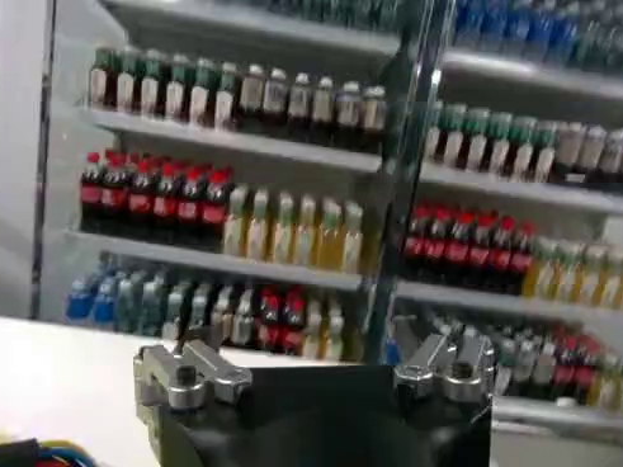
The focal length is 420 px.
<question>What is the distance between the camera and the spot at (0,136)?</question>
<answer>about 1.69 metres</answer>
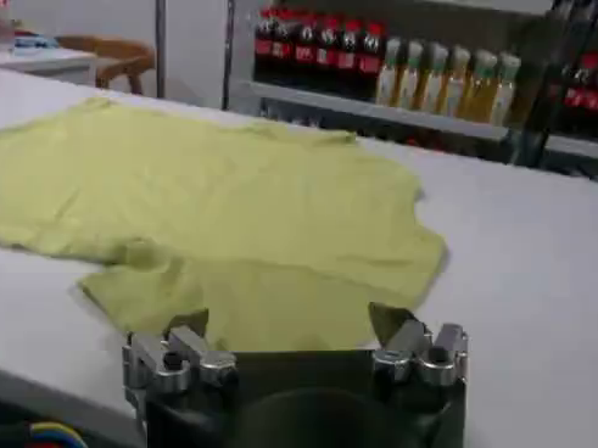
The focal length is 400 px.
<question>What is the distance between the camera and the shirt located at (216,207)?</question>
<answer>about 0.38 metres</answer>
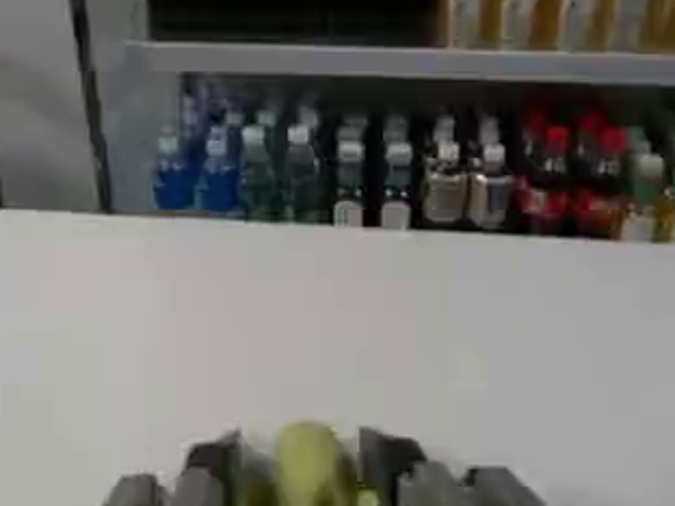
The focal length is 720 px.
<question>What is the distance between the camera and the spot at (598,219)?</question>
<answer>about 1.07 metres</answer>
